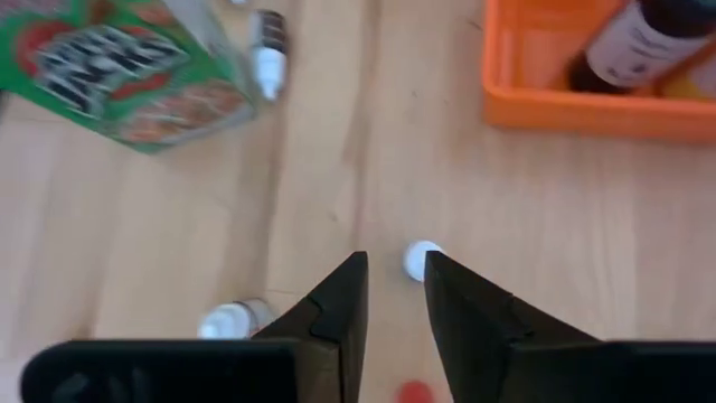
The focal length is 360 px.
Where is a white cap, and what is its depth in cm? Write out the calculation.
Position in the image: (414, 258)
Endpoints: (408, 274), (430, 241)
Span in the image = √((430 − 408)² + (274 − 241)²) = 40 px
Physical span ≈ 1.8 cm
Distance from the camera = focal length × physical span / span in the image = 360 × 1.8 / 40 = 16.2 cm
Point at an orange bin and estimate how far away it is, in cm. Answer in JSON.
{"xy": [538, 29], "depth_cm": 20.3}
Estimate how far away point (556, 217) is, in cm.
18.7
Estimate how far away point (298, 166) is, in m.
0.203
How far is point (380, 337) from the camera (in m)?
0.185
